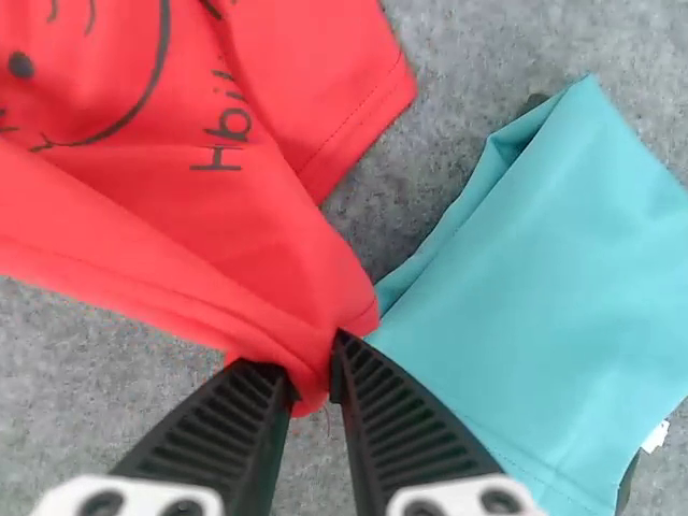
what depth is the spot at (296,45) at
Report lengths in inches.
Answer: 8.0
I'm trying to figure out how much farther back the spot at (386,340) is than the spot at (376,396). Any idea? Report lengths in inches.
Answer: 3.5
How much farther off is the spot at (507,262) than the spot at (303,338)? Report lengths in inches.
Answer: 2.8
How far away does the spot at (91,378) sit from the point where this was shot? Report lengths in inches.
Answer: 8.0
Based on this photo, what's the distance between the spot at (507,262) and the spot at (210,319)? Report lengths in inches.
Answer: 5.0
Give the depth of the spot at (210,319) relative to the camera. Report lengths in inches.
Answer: 4.8
